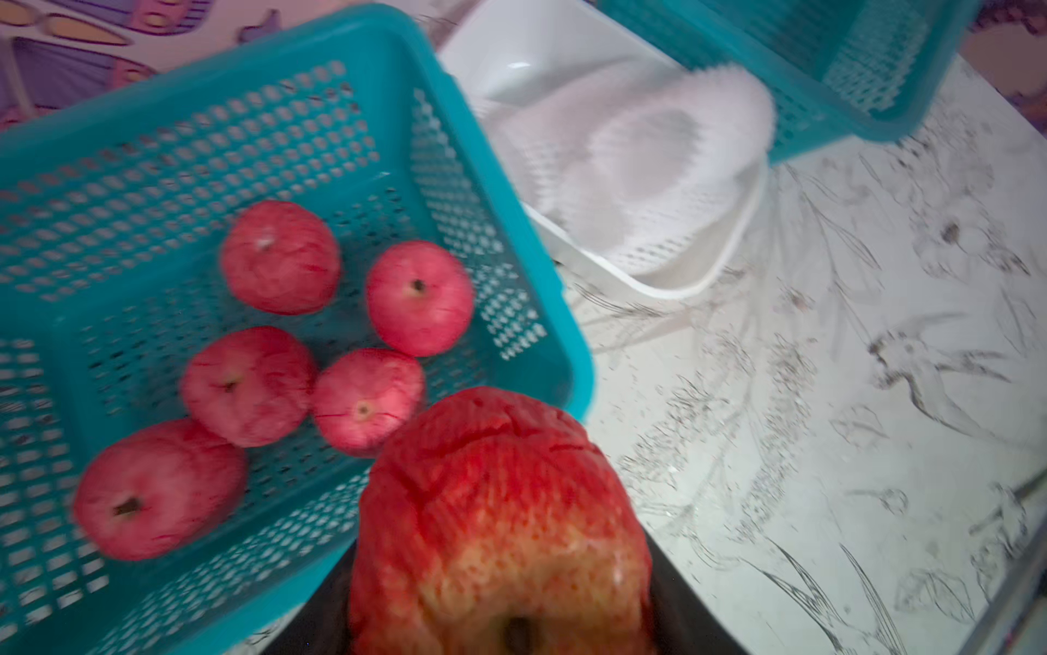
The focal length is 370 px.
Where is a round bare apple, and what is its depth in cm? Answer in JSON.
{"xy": [420, 287], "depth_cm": 22.5}
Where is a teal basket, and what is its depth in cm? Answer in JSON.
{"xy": [329, 119], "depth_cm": 25.1}
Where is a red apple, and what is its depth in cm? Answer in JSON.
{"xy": [281, 255], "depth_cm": 22.4}
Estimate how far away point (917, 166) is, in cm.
35.9
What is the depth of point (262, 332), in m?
0.226
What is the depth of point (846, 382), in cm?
31.3
